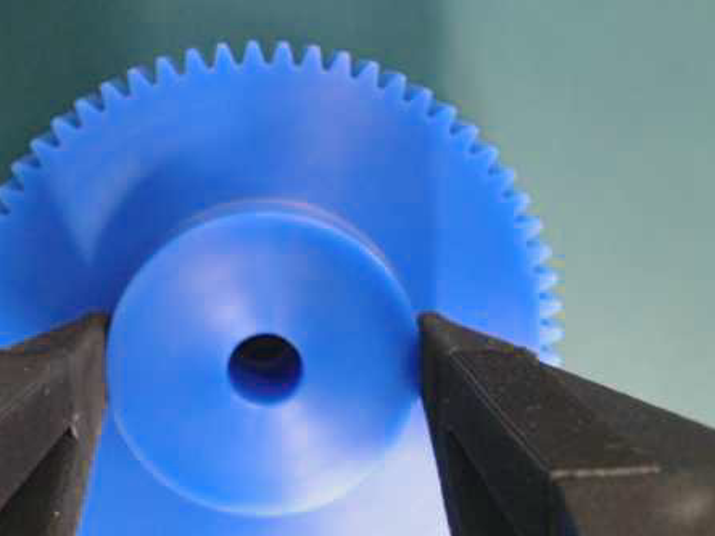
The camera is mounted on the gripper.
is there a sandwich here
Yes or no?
no
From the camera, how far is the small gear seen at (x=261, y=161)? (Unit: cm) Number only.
16.3
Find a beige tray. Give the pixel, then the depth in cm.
can't see any beige tray
